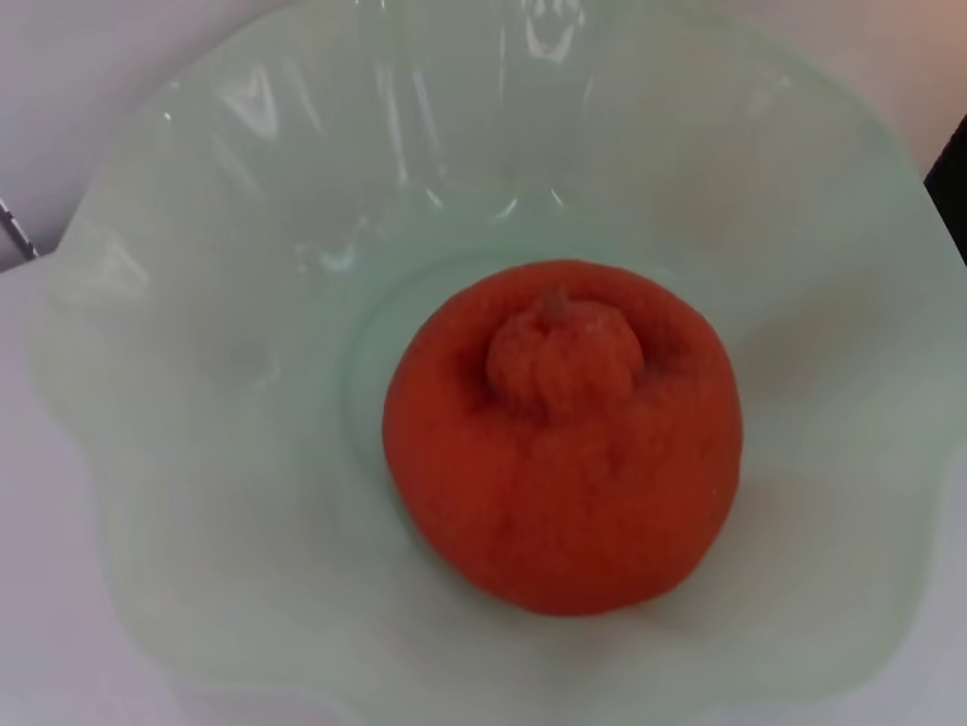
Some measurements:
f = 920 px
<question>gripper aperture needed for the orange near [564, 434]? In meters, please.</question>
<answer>Close to 0.08 meters.</answer>
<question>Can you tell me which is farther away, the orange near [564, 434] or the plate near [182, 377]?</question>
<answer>The farther one is the plate.</answer>
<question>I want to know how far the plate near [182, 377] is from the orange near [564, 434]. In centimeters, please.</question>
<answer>Around 11 centimeters, point to point.</answer>
